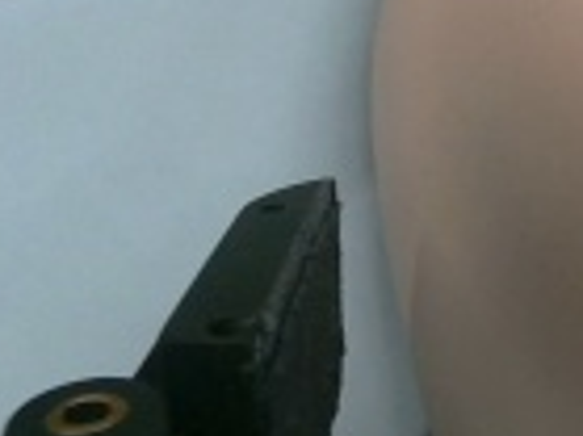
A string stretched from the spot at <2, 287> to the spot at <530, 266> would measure 9 cm.
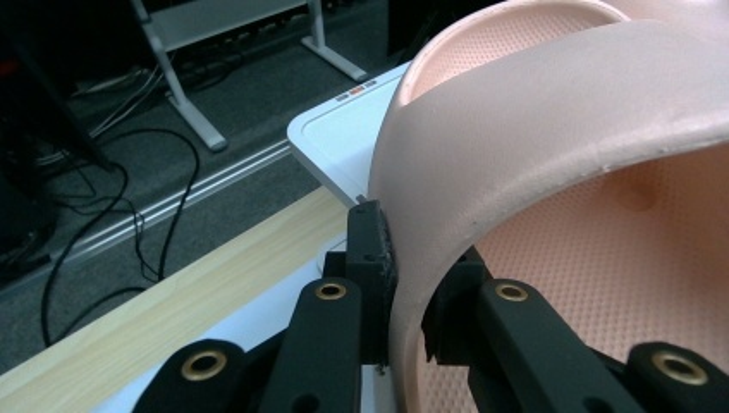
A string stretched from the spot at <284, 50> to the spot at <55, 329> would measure 155 cm.
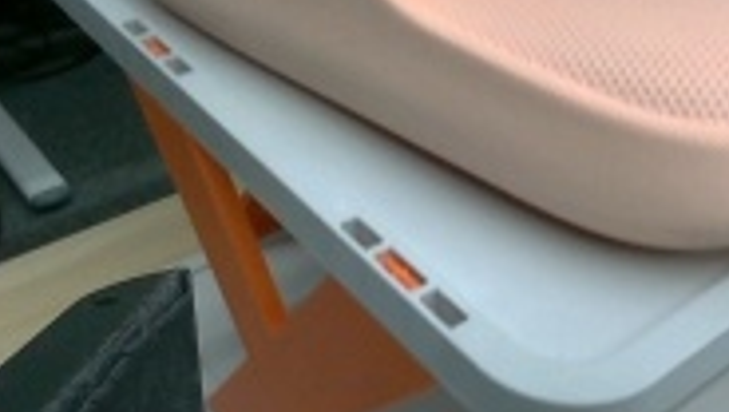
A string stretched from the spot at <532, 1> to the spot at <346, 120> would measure 5 cm.
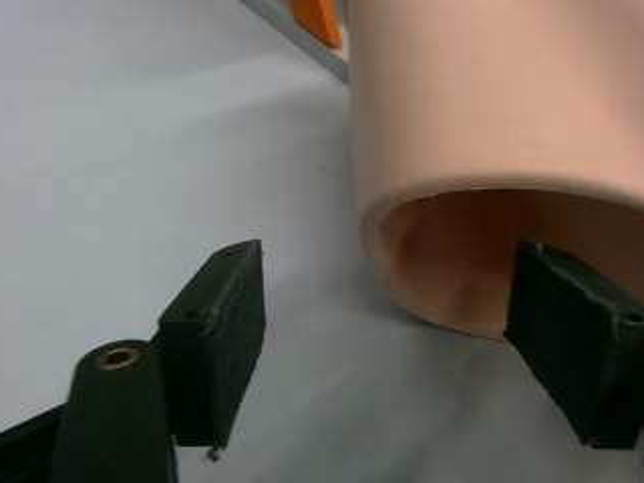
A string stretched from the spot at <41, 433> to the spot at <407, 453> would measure 9 cm.
